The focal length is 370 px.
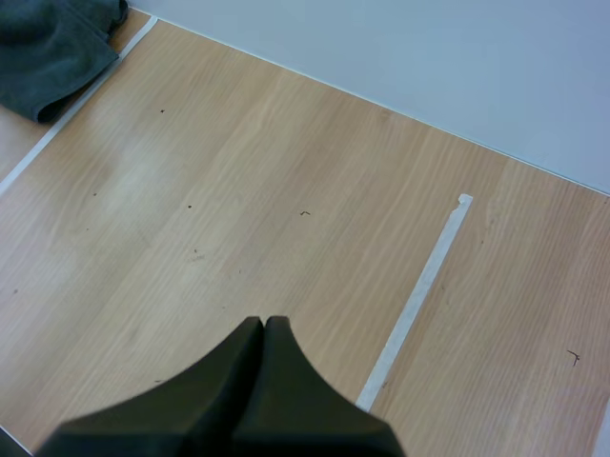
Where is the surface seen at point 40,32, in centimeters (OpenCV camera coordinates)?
(-31.1, -23.1, 42.4)

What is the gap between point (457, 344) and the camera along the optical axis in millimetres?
308

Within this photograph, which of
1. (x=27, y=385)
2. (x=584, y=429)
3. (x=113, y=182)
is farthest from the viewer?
(x=113, y=182)

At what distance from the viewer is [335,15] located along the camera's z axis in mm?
451

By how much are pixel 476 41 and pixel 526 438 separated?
1.312 feet

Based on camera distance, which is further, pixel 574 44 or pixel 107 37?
pixel 107 37

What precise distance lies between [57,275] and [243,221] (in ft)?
0.635

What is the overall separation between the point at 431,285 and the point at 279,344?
25.8 centimetres

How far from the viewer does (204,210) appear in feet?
1.231

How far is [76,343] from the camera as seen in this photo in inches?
13.32

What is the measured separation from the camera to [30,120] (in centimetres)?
44.2

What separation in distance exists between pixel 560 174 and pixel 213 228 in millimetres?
341

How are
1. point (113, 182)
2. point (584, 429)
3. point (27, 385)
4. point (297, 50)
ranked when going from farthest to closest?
point (297, 50), point (113, 182), point (27, 385), point (584, 429)

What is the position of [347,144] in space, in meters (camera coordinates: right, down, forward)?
(0.040, -0.092, 0.387)

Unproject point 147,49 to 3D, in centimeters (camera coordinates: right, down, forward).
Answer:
(-20.6, -23.1, 46.5)

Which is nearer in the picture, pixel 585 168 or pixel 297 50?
pixel 585 168

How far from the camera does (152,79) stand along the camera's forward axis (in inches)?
17.56

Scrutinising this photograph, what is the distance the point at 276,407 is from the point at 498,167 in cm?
36.7

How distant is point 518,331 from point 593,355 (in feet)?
0.190

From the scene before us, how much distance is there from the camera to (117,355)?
0.331 m

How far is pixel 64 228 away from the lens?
383 mm

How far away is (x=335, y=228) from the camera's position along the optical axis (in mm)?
355

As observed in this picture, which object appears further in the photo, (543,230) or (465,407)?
(543,230)
